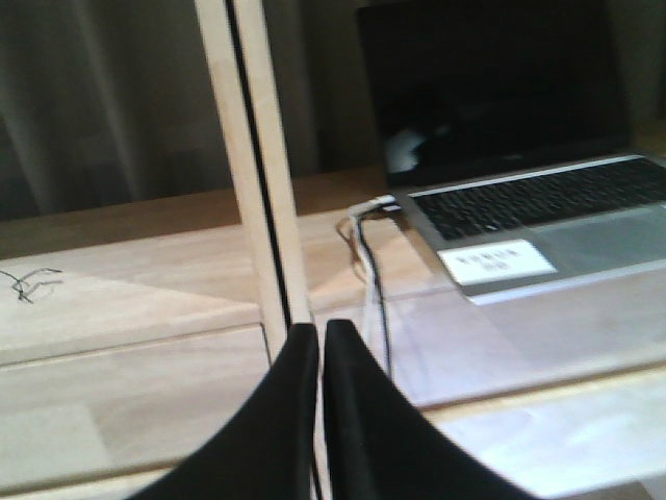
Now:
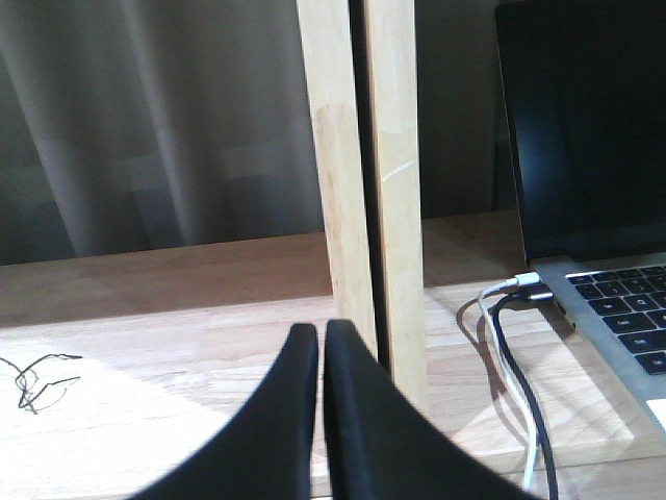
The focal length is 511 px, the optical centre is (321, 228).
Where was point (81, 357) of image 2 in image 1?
[61, 271]
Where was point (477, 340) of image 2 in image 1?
[348, 238]
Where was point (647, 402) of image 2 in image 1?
[438, 252]
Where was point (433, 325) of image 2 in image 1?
[319, 232]
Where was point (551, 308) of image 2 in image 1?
[398, 216]
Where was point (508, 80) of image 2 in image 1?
[369, 62]
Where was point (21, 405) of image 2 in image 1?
[20, 299]
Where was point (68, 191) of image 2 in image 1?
[33, 163]
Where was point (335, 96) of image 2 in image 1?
[223, 56]
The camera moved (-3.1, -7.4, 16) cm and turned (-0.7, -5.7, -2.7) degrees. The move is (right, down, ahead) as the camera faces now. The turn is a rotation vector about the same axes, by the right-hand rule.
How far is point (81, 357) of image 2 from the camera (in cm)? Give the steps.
In image 1: (61, 271)
Lens distortion: small
With the camera's turn undone = (61, 271) rotated by (0.7, 5.7, 2.7) degrees = (121, 252)
Parallax in y = 252 − 357 = -105 px
Pixels from centre = 252 − 228 = 24 px
Depth = (focal length × move down − pixels from centre × move ahead) ÷ parallax = (511 × (-7.4) − 24 × 16) ÷ (-105) = (-3781.4 − 384) ÷ (-105) = -4165.4 ÷ (-105) = 39.7 cm
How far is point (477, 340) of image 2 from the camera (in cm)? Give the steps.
In image 1: (348, 238)
Lens distortion: small
With the camera's turn undone = (348, 238) rotated by (0.7, 5.7, 2.7) degrees = (399, 234)
Parallax in y = 234 − 340 = -106 px
Pixels from centre = 234 − 228 = 6 px
Depth = (focal length × move down − pixels from centre × move ahead) ÷ parallax = (511 × (-7.4) − 6 × 16) ÷ (-106) = (-3781.4 − 96) ÷ (-106) = -3877.4 ÷ (-106) = 36.6 cm
